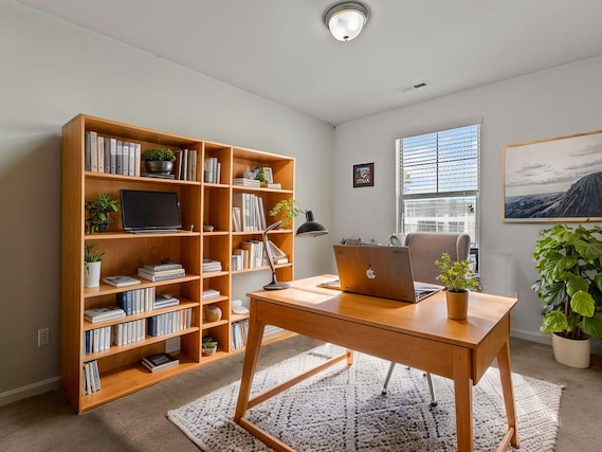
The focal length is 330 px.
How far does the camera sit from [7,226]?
6.71 ft

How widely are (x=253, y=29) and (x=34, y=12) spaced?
4.60ft

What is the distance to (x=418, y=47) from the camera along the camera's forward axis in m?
2.59

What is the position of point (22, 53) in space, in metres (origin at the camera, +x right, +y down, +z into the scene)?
(-1.76, -1.09, 2.08)

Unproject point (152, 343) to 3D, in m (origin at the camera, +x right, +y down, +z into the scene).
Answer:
(-1.17, 0.93, 2.61)

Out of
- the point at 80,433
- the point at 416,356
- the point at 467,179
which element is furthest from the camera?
the point at 467,179

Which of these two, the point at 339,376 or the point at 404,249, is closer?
the point at 404,249

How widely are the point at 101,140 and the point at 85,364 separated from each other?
1444 mm

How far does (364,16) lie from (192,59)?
1468mm

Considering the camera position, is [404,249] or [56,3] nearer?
[404,249]

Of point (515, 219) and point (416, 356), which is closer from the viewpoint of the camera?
point (416, 356)

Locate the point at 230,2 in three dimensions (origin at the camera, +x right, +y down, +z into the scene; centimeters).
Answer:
(-45, -140, 208)

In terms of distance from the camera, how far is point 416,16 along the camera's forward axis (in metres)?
2.21

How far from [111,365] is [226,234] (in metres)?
1.30

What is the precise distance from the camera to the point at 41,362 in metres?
2.19

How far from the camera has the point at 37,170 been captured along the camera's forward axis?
84.6 inches

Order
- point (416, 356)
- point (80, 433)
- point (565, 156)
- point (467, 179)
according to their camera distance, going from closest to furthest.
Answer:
point (416, 356)
point (80, 433)
point (565, 156)
point (467, 179)

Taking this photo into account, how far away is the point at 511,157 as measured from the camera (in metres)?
3.22

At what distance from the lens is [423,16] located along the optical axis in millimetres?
2212

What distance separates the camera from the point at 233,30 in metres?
2.37

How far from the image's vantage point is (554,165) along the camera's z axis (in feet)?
9.86

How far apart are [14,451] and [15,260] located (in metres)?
1.07

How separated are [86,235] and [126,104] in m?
1.12
